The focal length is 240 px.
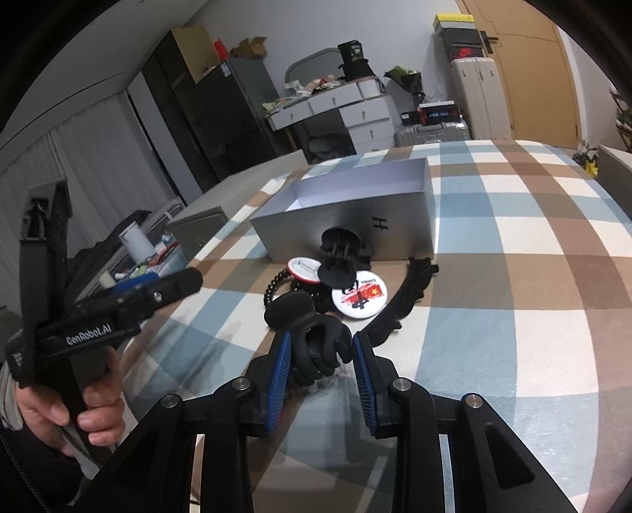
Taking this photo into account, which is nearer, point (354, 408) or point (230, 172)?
point (354, 408)

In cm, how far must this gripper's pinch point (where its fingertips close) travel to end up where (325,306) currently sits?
6.3

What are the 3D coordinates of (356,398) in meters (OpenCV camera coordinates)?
(0.020, 0.073, 0.130)

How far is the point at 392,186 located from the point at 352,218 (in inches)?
3.73

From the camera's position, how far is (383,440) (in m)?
0.104

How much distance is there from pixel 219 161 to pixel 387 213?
100.89 inches

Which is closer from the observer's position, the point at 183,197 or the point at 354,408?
the point at 354,408

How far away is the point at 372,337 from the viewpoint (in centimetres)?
15.4

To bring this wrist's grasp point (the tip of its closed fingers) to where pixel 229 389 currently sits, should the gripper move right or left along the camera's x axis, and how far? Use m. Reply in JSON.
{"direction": "left", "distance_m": 0.033}

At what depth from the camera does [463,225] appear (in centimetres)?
21.3

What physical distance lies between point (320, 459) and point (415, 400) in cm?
8.1

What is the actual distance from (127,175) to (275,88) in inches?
88.30

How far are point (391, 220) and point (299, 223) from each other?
8.9 cm

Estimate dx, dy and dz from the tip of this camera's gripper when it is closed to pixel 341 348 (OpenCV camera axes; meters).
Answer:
(0.009, 0.001, -0.010)

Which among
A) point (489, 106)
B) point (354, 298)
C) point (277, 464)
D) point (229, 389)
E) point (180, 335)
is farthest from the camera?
point (489, 106)

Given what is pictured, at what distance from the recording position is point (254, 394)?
7.3cm

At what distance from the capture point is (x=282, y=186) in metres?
0.575

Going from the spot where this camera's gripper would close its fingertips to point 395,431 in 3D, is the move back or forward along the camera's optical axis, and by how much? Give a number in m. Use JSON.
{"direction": "back", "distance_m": 0.067}

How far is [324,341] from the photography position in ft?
0.399

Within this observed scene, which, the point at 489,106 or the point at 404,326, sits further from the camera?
the point at 489,106

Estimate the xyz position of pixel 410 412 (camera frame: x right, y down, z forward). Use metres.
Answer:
(0.026, 0.041, 0.060)

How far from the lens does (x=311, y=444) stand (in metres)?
0.116

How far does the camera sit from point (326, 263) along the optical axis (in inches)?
7.52

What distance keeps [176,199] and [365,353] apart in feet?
6.597

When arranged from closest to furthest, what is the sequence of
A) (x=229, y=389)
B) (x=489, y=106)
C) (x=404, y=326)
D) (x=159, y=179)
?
(x=229, y=389) < (x=404, y=326) < (x=489, y=106) < (x=159, y=179)

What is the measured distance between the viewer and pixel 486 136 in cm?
109.1

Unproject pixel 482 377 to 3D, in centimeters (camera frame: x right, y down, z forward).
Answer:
(9.0, 5.8, 10.7)
